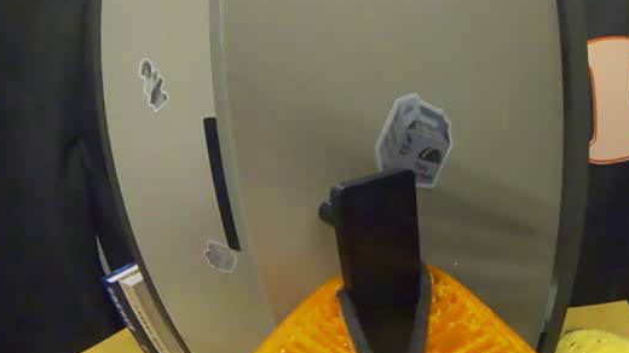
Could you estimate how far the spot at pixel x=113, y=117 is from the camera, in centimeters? 44.7 centimeters
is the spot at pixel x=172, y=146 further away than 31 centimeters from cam yes
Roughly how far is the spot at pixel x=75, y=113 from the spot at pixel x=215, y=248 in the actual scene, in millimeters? 812 millimeters
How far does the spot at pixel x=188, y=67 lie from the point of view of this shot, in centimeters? 39.0 centimeters
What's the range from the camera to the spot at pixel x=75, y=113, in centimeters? 96.1 centimeters
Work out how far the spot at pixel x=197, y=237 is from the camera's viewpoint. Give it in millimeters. 460 millimeters
